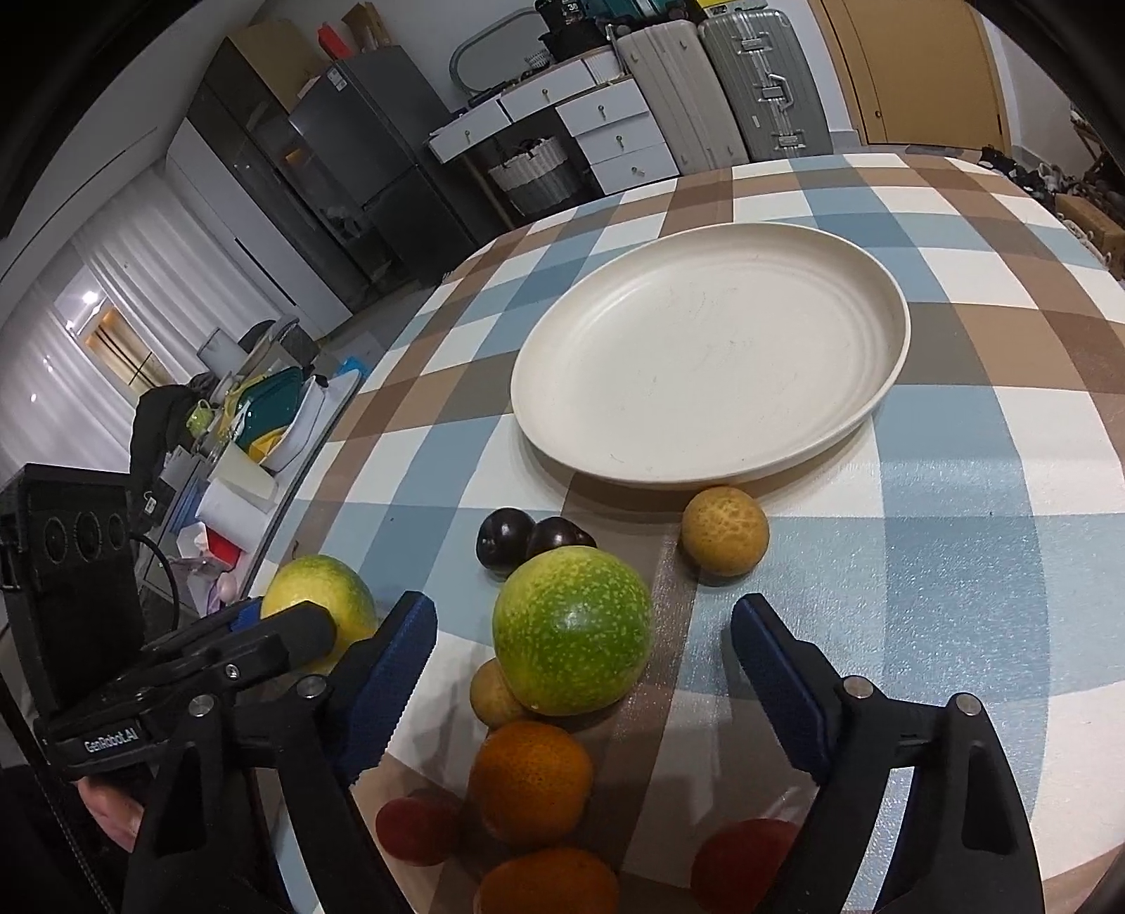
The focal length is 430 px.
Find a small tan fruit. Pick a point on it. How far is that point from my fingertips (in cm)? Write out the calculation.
Where the fingertips would meet: pixel (587, 607), depth: about 12.9 cm
Small tan fruit: pixel (724, 531), depth: about 12.3 cm
Ahead = object depth - fingertip depth = 12.3 - 12.9 = -0.6 cm
Right of the fingertips: about 4.0 cm
Down from the fingertips: about -2.4 cm
Straight-line distance = sqrt(ahead^2 + right^2 + down^2) = sqrt((-0.6)^2 + 4.0^2 + (-2.4)^2) = 4.7 cm
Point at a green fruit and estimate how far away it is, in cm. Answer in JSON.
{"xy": [571, 616], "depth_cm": 10.6}
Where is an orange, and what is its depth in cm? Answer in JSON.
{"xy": [533, 775], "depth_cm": 9.4}
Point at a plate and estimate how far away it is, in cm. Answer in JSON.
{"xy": [716, 353], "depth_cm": 19.7}
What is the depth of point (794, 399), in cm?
16.3
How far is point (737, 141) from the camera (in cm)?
116.4
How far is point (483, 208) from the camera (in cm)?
183.4
